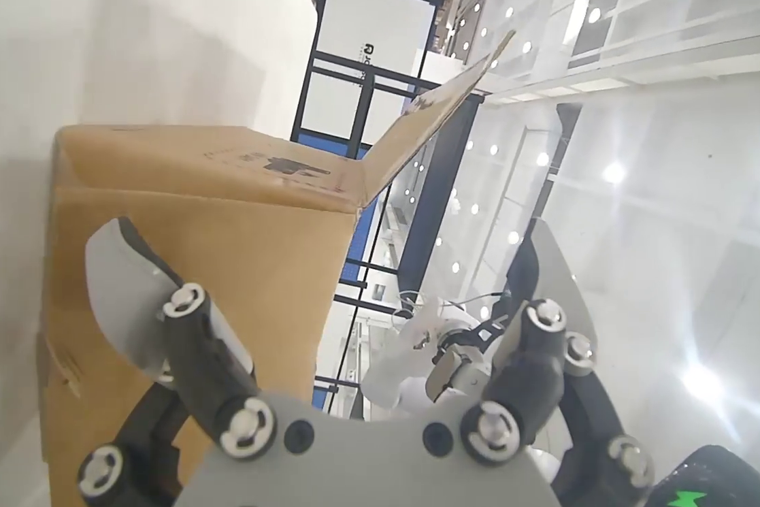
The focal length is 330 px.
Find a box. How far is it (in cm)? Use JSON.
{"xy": [250, 216], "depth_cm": 16.3}
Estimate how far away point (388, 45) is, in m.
2.981
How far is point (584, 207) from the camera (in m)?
4.770
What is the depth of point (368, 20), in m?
2.916
